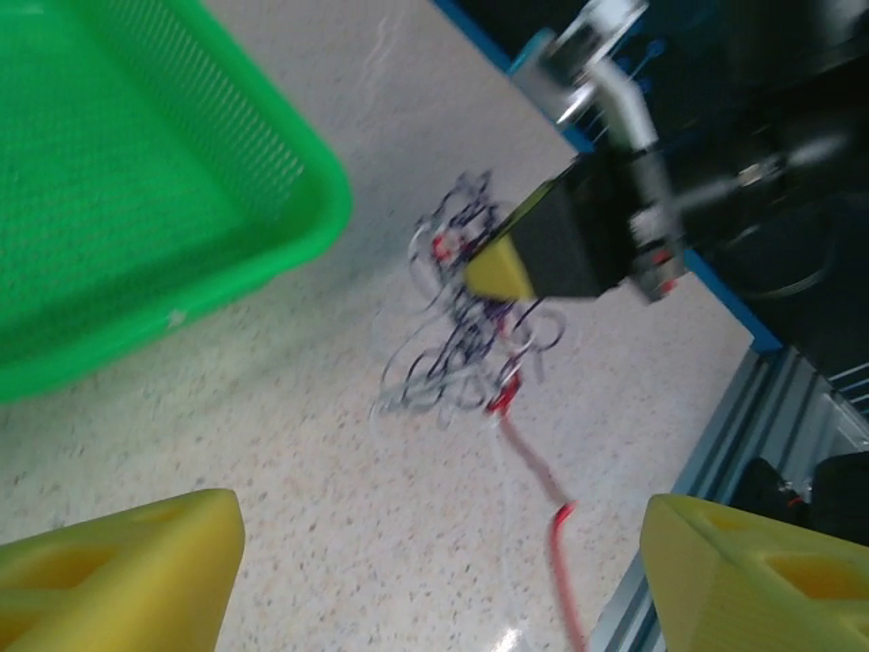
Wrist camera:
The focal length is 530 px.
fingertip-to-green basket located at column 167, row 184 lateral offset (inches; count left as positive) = +8
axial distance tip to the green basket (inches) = 13
